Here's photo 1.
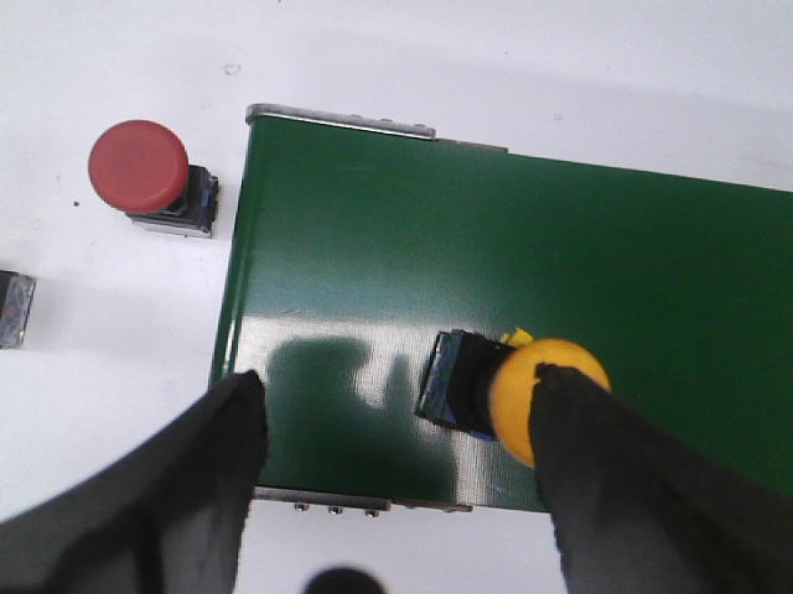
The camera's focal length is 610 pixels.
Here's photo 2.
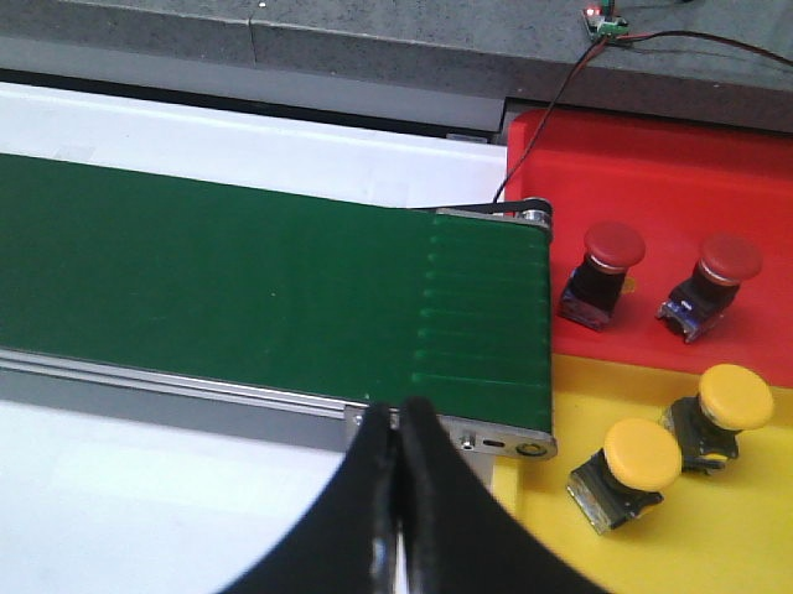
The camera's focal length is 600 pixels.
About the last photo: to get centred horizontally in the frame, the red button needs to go left.
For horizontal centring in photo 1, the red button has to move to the right.
